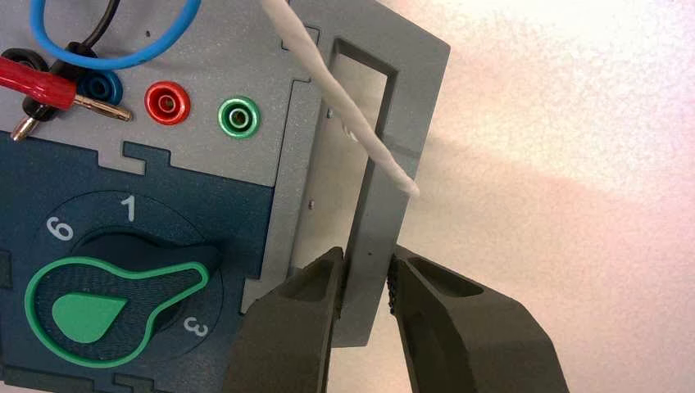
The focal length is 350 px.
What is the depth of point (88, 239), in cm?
12.8
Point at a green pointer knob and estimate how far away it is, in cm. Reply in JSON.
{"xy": [100, 295], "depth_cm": 11.2}
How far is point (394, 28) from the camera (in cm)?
10.9
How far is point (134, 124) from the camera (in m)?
0.116
